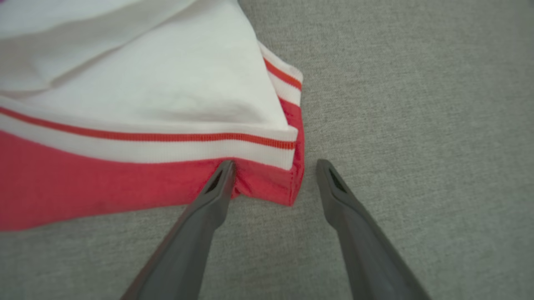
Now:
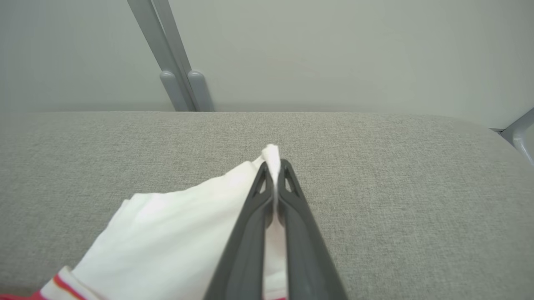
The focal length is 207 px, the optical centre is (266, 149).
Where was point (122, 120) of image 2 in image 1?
out of view
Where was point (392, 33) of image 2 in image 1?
out of view
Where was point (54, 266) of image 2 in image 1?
out of view
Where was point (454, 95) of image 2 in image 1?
out of view
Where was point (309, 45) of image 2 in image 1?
out of view
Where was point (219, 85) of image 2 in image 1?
out of view
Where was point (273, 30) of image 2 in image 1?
out of view
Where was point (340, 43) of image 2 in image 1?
out of view
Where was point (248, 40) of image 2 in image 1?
out of view
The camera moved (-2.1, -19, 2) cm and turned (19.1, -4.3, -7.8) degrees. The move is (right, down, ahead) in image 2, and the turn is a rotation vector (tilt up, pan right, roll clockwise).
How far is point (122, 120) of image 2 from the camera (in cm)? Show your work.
In image 1: out of view, so can't triangulate
Depth by eye ≈ 25.9 cm
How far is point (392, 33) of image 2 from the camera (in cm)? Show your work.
In image 1: out of view, so can't triangulate
Depth by eye ≈ 41.8 cm
